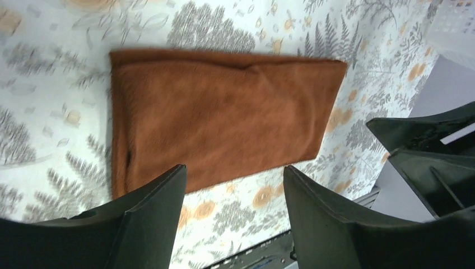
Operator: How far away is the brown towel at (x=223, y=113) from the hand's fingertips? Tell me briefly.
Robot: Close to 10.2 cm.
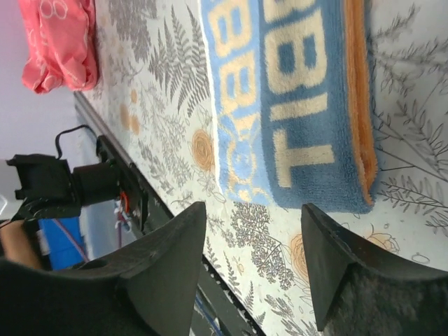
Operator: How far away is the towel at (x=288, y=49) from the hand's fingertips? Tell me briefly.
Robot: Close to 8.9 cm.
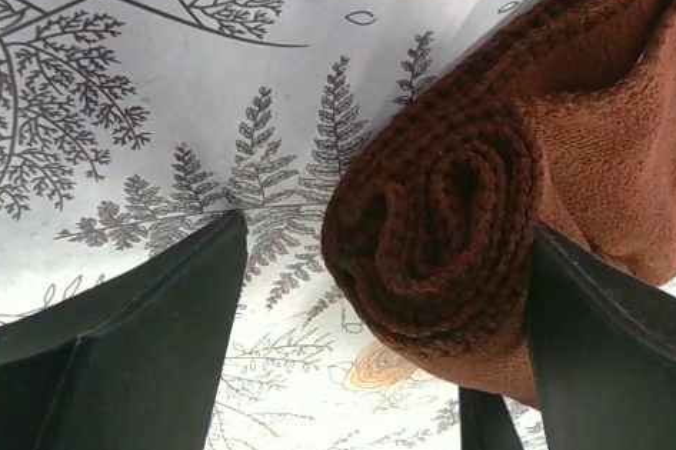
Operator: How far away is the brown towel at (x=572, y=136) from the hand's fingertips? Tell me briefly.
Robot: Close to 5.3 cm.
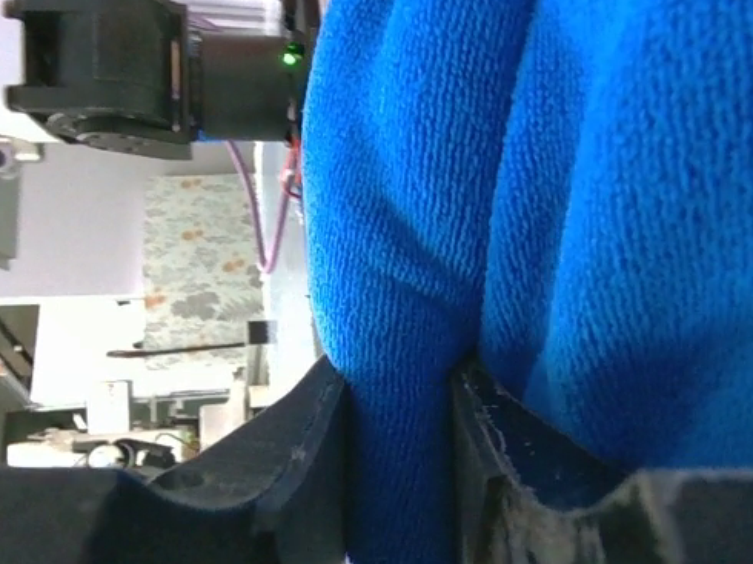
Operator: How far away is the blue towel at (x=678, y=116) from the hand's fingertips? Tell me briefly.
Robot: Close to 9.0 cm.
